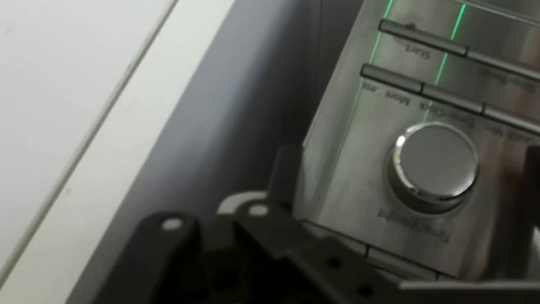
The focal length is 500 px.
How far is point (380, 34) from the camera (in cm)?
20.0
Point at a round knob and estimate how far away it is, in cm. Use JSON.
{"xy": [431, 158], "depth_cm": 16.3}
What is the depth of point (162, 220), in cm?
11.0
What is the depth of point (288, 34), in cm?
28.2
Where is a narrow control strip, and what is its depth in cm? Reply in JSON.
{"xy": [391, 27], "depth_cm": 20.0}
